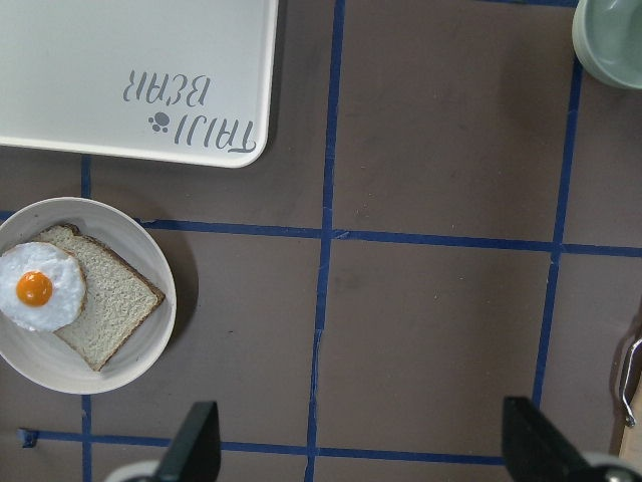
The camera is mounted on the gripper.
Input: Tell me the sideways offset of the egg relative to the end effector.
Output: left: 28.6 centimeters
Input: would 62 centimeters of forward travel leave the gripper short of the egg
Reply YES or NO.
Output: NO
Input: i need the depth for the bread
Output: 46.4 centimeters
Input: Does the bread appear on the right-hand side relative to the gripper? Reply YES or NO.
Output: NO
